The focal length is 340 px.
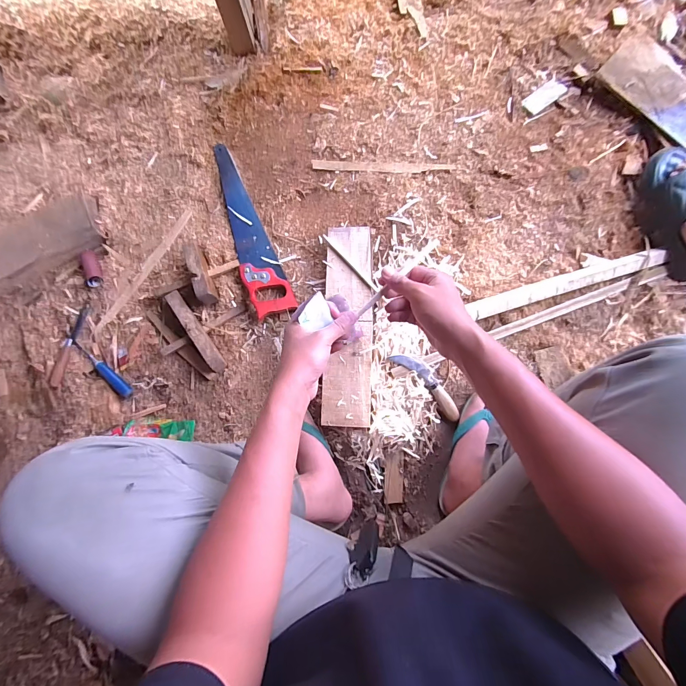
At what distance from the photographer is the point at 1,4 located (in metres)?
0.853

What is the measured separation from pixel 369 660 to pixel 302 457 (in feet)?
1.336

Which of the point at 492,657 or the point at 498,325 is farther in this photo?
the point at 498,325

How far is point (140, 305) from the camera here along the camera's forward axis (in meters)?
0.784

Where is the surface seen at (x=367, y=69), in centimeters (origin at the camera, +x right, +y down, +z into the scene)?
(5.9, -64.5, 81.4)

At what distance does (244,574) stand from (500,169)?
0.873 meters

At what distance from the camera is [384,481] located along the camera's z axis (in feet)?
2.206

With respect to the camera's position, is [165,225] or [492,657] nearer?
[492,657]

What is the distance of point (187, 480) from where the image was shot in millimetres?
379

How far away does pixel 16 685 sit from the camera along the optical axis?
65.0 cm

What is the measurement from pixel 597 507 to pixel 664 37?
110.4 centimetres

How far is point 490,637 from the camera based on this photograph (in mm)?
247

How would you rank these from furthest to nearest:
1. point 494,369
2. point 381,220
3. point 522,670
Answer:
point 381,220, point 494,369, point 522,670

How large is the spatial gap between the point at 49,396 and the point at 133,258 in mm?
362

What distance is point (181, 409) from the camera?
2.466ft

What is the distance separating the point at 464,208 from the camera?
2.494ft

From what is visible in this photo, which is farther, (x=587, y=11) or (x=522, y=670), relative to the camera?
(x=587, y=11)

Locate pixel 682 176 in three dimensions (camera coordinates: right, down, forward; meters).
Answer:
(0.649, -0.318, 0.660)

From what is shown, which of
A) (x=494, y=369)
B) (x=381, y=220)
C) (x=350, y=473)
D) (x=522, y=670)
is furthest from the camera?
(x=381, y=220)

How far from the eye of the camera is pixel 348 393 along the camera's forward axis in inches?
26.68

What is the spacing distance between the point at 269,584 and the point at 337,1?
1163 millimetres

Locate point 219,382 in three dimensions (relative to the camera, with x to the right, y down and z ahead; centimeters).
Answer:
(-26.9, 8.6, 75.1)
